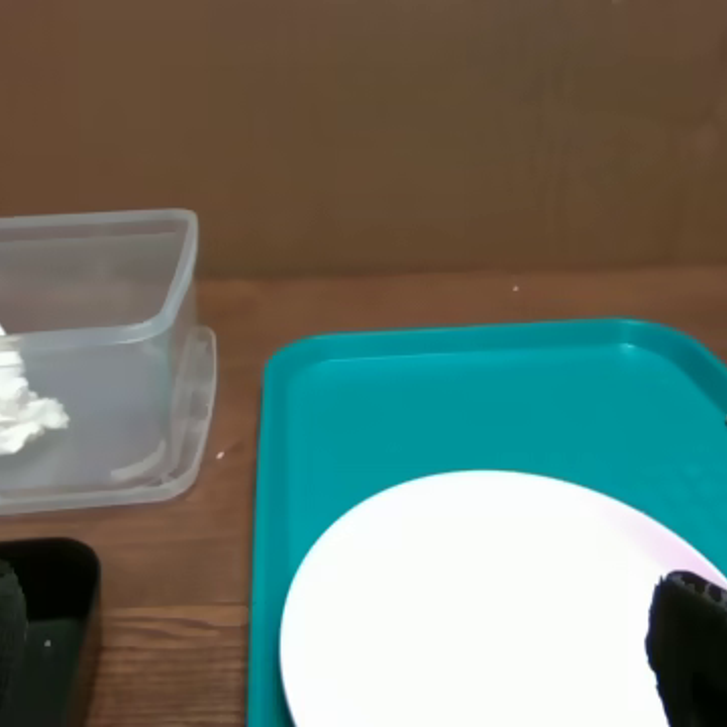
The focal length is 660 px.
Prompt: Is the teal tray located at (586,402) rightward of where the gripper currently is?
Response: yep

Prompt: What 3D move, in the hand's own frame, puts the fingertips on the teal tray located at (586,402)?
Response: right by 15.8 cm / down by 13.4 cm / forward by 29.5 cm

